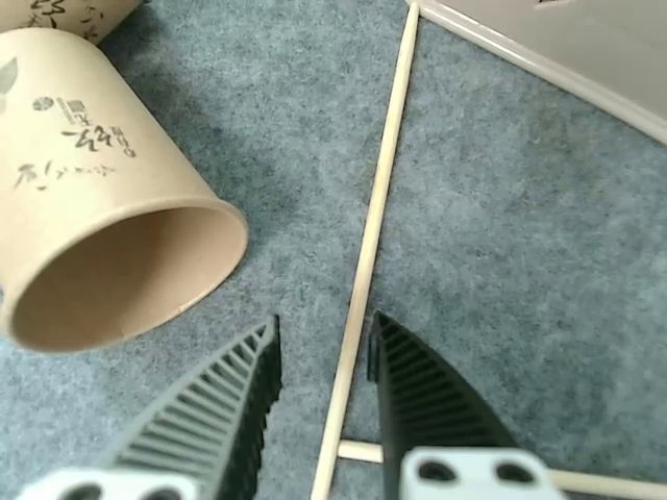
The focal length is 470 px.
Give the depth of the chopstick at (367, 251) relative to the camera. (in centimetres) 15.2
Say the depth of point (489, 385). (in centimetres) 14.8
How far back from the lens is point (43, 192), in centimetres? 10.7
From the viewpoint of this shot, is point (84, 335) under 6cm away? no
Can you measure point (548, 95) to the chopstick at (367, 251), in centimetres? 7.8
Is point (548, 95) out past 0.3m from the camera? no
